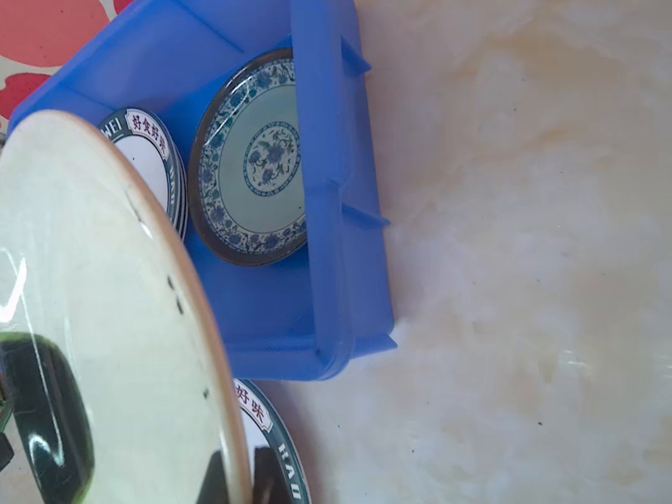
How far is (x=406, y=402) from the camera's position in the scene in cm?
25.8

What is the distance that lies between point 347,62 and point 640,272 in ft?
0.556

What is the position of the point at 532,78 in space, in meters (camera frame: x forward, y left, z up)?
(0.246, -0.098, 0.085)

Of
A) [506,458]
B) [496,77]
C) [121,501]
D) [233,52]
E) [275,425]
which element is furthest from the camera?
[233,52]

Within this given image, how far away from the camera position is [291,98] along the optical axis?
1.002 ft

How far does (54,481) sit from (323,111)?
18.1 cm

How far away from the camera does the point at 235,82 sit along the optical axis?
12.68 inches

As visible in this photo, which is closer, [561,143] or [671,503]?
[671,503]

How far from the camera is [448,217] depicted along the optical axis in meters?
0.258

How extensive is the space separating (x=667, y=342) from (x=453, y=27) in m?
0.181

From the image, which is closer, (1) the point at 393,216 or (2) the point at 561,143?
(2) the point at 561,143

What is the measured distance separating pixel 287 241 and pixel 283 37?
153 millimetres

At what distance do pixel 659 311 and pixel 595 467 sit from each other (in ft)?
0.225

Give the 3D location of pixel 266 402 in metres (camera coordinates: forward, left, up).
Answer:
(0.278, 0.048, -0.092)

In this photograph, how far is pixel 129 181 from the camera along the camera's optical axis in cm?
8.0

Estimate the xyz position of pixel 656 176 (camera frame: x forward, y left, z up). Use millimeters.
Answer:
(220, -134, 32)

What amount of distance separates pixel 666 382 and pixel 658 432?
0.76 inches

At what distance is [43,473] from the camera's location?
15.1 centimetres

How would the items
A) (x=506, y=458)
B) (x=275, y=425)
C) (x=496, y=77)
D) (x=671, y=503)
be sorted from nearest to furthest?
(x=671, y=503) → (x=506, y=458) → (x=496, y=77) → (x=275, y=425)

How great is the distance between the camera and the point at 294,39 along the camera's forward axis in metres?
0.198

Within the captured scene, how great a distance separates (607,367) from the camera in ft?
0.723

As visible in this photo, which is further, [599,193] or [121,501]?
[599,193]

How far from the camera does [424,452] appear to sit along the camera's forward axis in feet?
0.821
